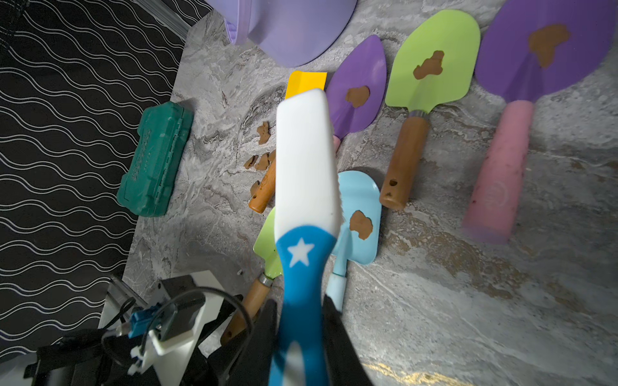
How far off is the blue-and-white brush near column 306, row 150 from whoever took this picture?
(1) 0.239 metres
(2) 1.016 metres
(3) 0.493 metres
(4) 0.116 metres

4

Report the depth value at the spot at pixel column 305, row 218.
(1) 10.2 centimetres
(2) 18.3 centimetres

1

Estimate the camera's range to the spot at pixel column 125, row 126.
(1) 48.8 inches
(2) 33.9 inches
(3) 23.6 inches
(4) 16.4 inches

3

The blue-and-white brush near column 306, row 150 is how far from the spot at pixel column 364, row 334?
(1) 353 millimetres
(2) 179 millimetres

2

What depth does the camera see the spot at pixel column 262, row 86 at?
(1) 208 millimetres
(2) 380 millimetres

2

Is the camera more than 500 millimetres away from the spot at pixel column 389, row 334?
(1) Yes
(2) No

2

